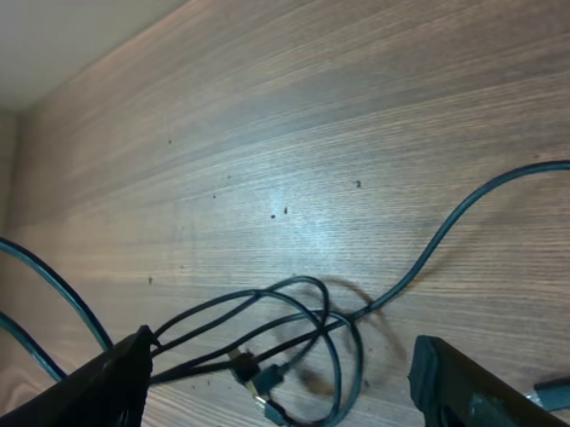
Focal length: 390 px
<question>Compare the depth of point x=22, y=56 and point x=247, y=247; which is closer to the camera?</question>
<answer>point x=247, y=247</answer>
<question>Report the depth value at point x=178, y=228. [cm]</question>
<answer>48.7 cm</answer>
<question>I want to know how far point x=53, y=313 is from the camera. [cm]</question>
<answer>67.6 cm</answer>
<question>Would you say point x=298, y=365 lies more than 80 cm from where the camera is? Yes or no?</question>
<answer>no</answer>
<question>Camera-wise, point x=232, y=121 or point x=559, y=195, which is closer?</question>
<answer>point x=559, y=195</answer>
